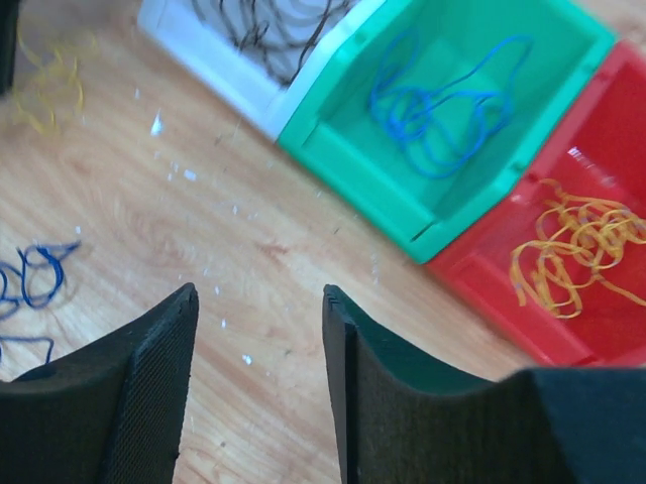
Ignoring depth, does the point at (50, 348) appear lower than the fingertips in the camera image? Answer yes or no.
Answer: Yes.
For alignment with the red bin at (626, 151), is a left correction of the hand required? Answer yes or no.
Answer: no
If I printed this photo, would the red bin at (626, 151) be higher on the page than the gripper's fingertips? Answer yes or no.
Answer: Yes.
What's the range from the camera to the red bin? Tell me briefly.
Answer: 30.7 centimetres from the camera.
